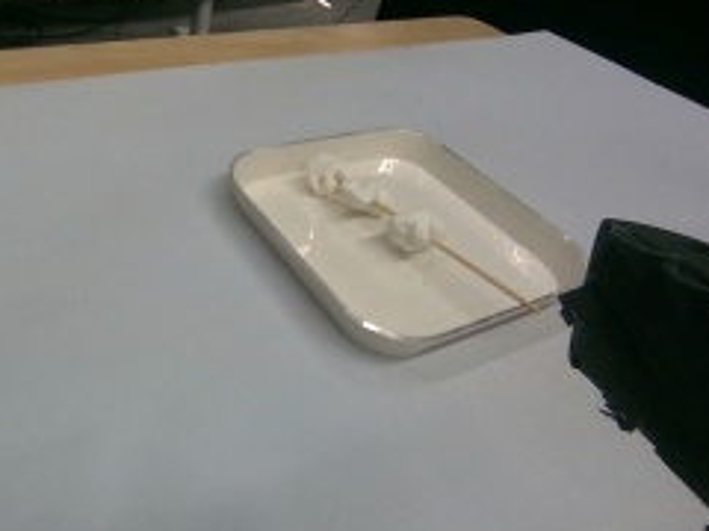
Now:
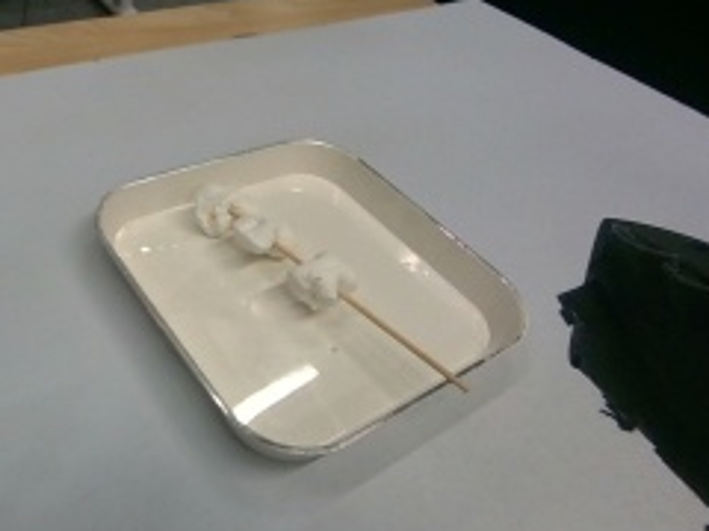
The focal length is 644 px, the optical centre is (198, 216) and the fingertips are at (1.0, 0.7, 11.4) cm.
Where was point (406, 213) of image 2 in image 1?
[482, 188]
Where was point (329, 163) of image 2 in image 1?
[416, 149]
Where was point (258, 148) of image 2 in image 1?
[357, 133]
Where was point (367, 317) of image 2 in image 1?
[455, 258]
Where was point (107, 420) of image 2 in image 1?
[245, 317]
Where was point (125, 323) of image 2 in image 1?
[255, 252]
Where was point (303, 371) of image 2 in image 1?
[400, 296]
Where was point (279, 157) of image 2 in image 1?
[374, 142]
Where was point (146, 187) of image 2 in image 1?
[267, 155]
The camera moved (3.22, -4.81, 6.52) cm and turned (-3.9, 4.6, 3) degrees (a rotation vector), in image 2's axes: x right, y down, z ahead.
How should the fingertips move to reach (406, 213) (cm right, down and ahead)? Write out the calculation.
Match in image 1: (482, 188)
Lens distortion: small
Corrected for the turn = (482, 188) rotated by (3.9, -4.6, -3) degrees = (421, 132)
Disparity in y = 132 - 213 = -81 px
Pixels from centre = 132 - 216 = -84 px
Depth = (focal length · move down - pixels from centre · move ahead) / disparity = (644 · (-4.81) - (-84) · 6.52) / (-81) = (-3097.64 - (-547.68)) / (-81) = -2549.96 / (-81) = 31.5 cm
Right of the camera = (x - centre x) · depth / focal length = (406 - 198) · 31.5 / 644 = 10.2 cm
Down from the camera = (y - centre y) · depth / focal length = (213 - 216) · 31.5 / 644 = -0.1 cm
From the fingertips = (right, down, depth) - fingertips = (10.2, -0.1, 31.5) - (1.0, 0.7, 11.4) = (9.2, -0.8, 20.1) cm
Between the fingers? no
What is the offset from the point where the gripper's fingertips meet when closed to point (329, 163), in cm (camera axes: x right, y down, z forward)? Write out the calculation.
Match in image 1: (416, 149)
Lens distortion: small
Corrected for the turn = (416, 149) rotated by (3.9, -4.6, -3) degrees = (357, 97)
Disparity in y = 97 - 163 = -66 px
Pixels from centre = 97 - 216 = -119 px
Depth = (focal length · move down - pixels from centre · move ahead) / disparity = (644 · (-4.81) - (-119) · 6.52) / (-66) = (-3097.64 - (-775.88)) / (-66) = -2321.76 / (-66) = 35.2 cm
Right of the camera = (x - centre x) · depth / focal length = (329 - 198) · 35.2 / 644 = 7.2 cm
Down from the camera = (y - centre y) · depth / focal length = (163 - 216) · 35.2 / 644 = -2.9 cm
From the fingertips = (right, down, depth) - fingertips = (7.2, -2.9, 35.2) - (1.0, 0.7, 11.4) = (6.2, -3.6, 23.8) cm
Between the fingers? no
